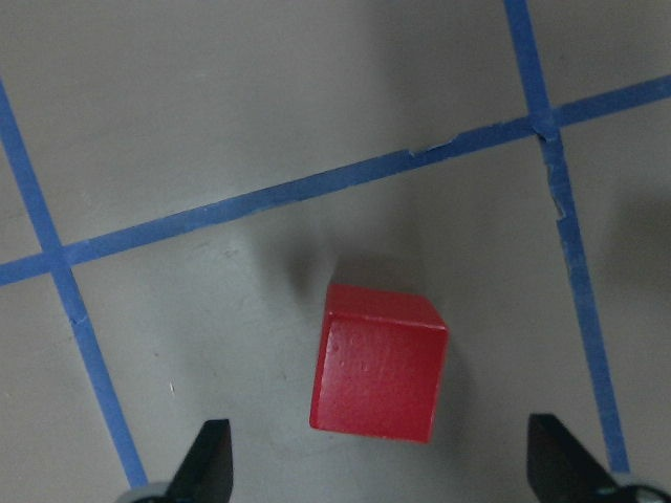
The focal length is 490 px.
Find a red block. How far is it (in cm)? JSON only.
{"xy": [383, 348], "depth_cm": 18.6}
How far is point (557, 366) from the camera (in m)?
0.24
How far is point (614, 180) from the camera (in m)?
0.22
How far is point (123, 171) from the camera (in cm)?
22.2
